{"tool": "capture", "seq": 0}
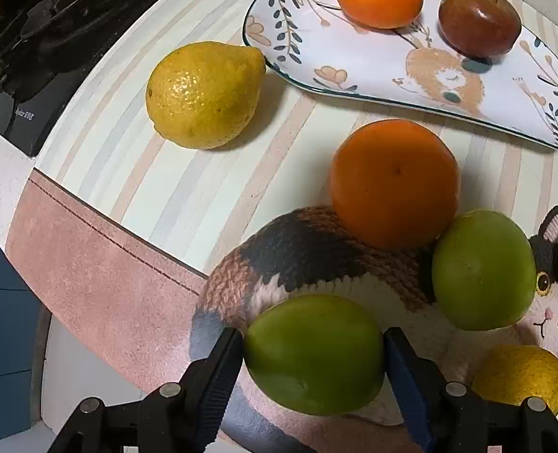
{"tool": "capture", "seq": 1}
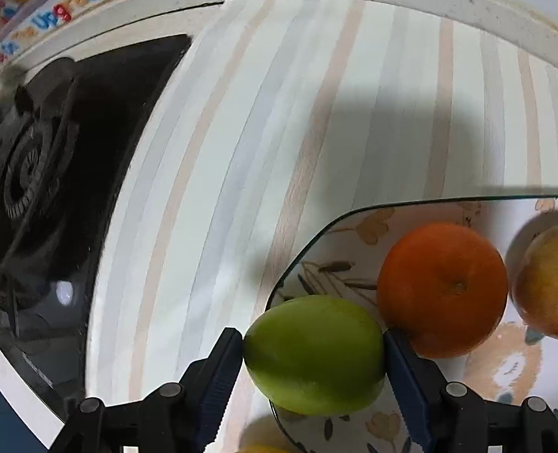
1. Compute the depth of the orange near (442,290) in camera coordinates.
9.9 cm
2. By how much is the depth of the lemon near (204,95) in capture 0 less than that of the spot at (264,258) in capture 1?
5.1 cm
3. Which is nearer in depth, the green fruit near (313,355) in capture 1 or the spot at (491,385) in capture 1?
The green fruit near (313,355) in capture 1
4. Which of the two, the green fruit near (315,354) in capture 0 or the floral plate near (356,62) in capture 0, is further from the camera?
The floral plate
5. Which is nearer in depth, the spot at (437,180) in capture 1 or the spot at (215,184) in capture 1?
The spot at (437,180) in capture 1
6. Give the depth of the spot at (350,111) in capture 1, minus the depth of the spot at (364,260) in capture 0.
3.4 cm
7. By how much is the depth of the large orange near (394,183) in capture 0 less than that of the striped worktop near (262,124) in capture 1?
8.6 cm
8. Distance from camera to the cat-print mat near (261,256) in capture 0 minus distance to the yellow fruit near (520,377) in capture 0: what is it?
7.1 cm
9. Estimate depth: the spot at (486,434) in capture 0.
4.1 cm
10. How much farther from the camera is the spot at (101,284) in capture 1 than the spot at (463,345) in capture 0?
6.9 cm
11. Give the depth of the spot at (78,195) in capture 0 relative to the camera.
18.3 cm
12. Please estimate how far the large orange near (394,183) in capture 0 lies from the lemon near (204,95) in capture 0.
9.4 cm
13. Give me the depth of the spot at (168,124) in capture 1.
21.4 cm
